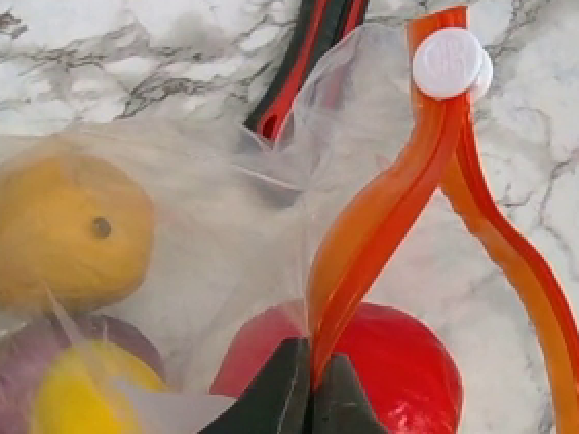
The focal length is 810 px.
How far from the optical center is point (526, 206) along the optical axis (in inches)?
17.50

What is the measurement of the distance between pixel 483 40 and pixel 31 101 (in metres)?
0.25

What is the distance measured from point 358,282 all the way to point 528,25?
0.38 meters

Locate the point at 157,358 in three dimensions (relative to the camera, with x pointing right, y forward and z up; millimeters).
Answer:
(-57, 348, -61)

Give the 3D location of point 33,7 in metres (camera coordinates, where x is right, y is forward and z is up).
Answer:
(-0.113, 0.371, 0.092)

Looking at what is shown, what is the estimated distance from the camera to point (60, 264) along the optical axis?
306mm

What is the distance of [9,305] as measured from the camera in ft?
1.00

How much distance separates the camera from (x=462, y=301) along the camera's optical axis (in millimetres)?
419

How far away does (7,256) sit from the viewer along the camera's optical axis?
305 mm

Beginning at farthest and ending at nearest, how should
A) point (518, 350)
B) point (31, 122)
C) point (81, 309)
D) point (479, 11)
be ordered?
point (479, 11) → point (518, 350) → point (31, 122) → point (81, 309)

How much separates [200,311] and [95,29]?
0.14 meters

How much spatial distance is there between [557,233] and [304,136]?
165 millimetres

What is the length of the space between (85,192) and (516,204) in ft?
0.79

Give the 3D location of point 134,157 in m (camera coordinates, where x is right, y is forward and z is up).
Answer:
(-0.070, 0.373, 0.026)

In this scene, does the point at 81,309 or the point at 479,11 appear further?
the point at 479,11

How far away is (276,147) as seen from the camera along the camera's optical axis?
0.39 meters

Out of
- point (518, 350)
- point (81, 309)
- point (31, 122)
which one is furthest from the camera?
point (518, 350)

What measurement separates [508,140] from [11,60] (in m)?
0.26

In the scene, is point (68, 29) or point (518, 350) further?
point (518, 350)

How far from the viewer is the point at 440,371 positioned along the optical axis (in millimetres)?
223

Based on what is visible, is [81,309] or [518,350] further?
[518,350]

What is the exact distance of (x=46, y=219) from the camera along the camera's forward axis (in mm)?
306

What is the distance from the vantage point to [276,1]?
414 millimetres
